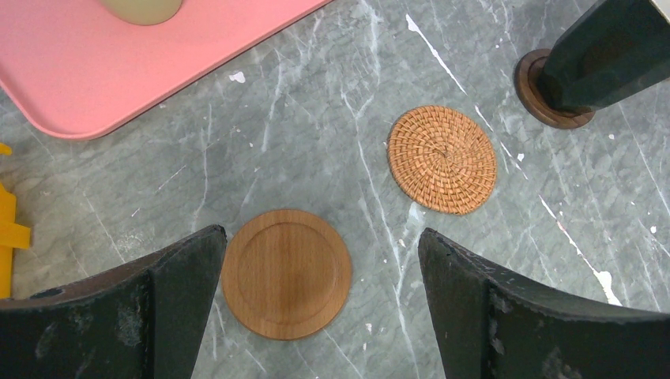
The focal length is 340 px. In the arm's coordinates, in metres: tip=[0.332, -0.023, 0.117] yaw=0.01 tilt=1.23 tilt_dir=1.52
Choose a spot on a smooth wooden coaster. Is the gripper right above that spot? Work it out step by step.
Smooth wooden coaster: at (285, 273)
Spot straight below the gripper: (304, 261)
Offset right in the picture ≈ -0.013 m
Offset up in the picture ≈ -0.009 m
Picture right, in the arm's axes = (cos(yaw), sin(yaw)) = (cos(0.01), sin(0.01)) = (1.000, 0.010)
Picture up, in the arm's axes = (-sin(yaw), cos(yaw)) = (-0.010, 1.000)
Move = offset right * picture right + offset up * picture up = -0.013 * (1.000, 0.010) + (-0.009) * (-0.010, 1.000) = (-0.013, -0.009) m
Target = tip + move = (0.332, -0.023) + (-0.013, -0.009) = (0.319, -0.032) m
Length of the move = sqrt((-0.013)^2 + (-0.009)^2) = 0.016 m
Lined up (within 0.02 m)? 0.016 < 0.02, so yes
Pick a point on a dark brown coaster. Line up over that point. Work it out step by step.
Dark brown coaster: at (545, 99)
Spot straight below the gripper: (304, 261)
Offset right in the picture ≈ 0.226 m
Offset up in the picture ≈ 0.160 m
Picture right, in the arm's axes = (cos(yaw), sin(yaw)) = (cos(0.01), sin(0.01)) = (1.000, 0.010)
Picture up, in the arm's axes = (-sin(yaw), cos(yaw)) = (-0.010, 1.000)
Move = offset right * picture right + offset up * picture up = 0.226 * (1.000, 0.010) + 0.160 * (-0.010, 1.000) = (0.224, 0.162) m
Target = tip + move = (0.332, -0.023) + (0.224, 0.162) = (0.556, 0.139) m
Length of the move = sqrt(0.224^2 + 0.162^2) = 0.276 m
Lined up to begin with (within 0.02 m)? 0.276 >= 0.02, so no
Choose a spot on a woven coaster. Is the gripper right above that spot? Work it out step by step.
Woven coaster: at (442, 159)
Spot straight below the gripper: (304, 261)
Offset right in the picture ≈ 0.114 m
Offset up in the picture ≈ 0.089 m
Picture right, in the arm's axes = (cos(yaw), sin(yaw)) = (cos(0.01), sin(0.01)) = (1.000, 0.010)
Picture up, in the arm's axes = (-sin(yaw), cos(yaw)) = (-0.010, 1.000)
Move = offset right * picture right + offset up * picture up = 0.114 * (1.000, 0.010) + 0.089 * (-0.010, 1.000) = (0.113, 0.090) m
Target = tip + move = (0.332, -0.023) + (0.113, 0.090) = (0.445, 0.067) m
Length of the move = sqrt(0.113^2 + 0.090^2) = 0.144 m
Lined up (within 0.02 m)? 0.144 >= 0.02, so no
